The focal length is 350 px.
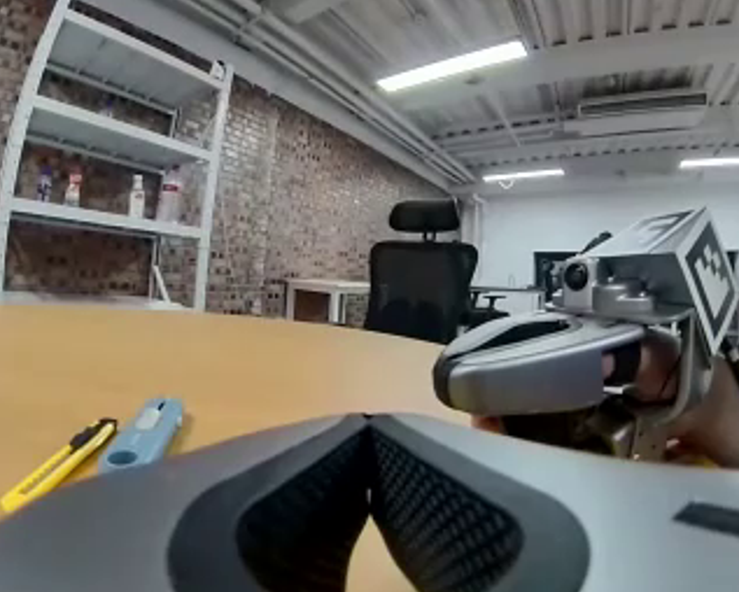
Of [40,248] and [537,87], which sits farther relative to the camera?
[537,87]

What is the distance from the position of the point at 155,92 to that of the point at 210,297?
146.5 centimetres

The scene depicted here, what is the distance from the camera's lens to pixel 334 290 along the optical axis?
2.75 m

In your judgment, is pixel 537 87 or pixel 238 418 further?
pixel 537 87

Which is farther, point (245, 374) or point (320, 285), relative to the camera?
point (320, 285)

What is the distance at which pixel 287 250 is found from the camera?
9.987 feet

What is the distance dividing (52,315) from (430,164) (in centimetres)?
485.1

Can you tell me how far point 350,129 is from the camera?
345.2 centimetres

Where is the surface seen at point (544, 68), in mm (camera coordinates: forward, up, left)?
(2467, 1911, -1544)

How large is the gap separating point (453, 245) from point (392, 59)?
2419mm

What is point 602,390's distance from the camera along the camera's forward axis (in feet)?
0.47

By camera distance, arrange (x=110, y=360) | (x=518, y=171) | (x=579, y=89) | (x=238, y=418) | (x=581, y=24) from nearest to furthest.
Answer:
(x=238, y=418) → (x=110, y=360) → (x=581, y=24) → (x=579, y=89) → (x=518, y=171)

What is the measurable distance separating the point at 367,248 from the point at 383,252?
245.8 centimetres

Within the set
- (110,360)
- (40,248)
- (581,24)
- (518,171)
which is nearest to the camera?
(110,360)

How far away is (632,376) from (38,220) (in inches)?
89.50

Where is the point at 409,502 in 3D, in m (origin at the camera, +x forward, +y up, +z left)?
(0.093, -0.058, -0.011)

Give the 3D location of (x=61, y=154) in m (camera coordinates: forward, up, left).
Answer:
(1.422, 0.706, 1.679)

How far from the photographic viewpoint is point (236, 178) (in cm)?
249.9

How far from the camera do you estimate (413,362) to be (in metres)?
0.45

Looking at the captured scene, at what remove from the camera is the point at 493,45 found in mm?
1818

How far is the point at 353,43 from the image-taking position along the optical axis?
2.62 meters

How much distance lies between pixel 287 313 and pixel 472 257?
6.770ft

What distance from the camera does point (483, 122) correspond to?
4.10 meters
